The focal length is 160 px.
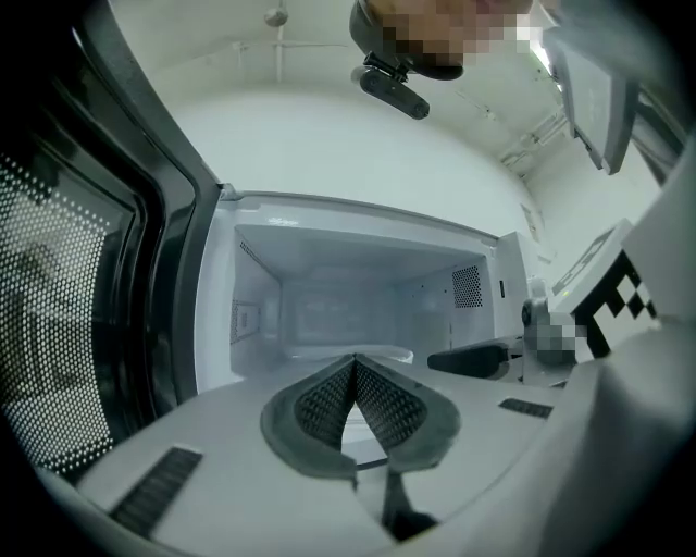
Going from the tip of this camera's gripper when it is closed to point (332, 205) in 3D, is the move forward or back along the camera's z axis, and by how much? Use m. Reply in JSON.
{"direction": "forward", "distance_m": 0.025}

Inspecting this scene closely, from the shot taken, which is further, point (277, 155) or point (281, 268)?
point (277, 155)

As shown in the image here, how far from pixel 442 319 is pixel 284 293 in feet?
1.06

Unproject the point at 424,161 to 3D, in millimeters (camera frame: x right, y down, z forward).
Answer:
(550, -834, 994)

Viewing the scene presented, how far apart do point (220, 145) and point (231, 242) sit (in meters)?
1.16

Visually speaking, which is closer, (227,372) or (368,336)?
(227,372)

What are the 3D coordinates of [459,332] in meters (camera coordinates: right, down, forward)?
(0.168, 0.087, 0.216)

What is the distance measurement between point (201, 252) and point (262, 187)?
78.8 cm

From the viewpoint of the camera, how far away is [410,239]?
0.15m

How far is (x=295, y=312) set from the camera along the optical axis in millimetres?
361

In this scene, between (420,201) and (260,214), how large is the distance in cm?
98.7

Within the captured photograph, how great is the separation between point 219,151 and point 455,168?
170.3cm

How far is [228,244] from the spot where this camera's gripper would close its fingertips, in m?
0.13

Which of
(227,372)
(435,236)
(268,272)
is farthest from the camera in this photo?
(268,272)

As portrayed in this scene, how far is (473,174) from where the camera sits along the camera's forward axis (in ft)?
3.76

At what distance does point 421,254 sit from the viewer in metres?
0.18

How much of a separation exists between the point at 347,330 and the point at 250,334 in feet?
0.74

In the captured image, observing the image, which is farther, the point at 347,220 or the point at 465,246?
the point at 465,246

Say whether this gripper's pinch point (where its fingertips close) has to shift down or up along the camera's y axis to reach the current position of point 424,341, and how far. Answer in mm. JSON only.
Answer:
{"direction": "down", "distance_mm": 76}

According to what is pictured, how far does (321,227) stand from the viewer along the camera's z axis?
0.429 feet

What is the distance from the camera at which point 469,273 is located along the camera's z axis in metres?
0.20

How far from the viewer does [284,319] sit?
353mm

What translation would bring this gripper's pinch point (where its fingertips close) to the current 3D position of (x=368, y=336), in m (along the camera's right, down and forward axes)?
(0.039, 0.100, 0.287)

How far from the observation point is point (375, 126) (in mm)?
972

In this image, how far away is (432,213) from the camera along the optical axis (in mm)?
885

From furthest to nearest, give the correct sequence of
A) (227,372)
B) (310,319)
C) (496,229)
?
(496,229), (310,319), (227,372)

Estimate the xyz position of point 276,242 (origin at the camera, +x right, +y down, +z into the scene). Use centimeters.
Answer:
(-7.2, -3.4, 15.4)
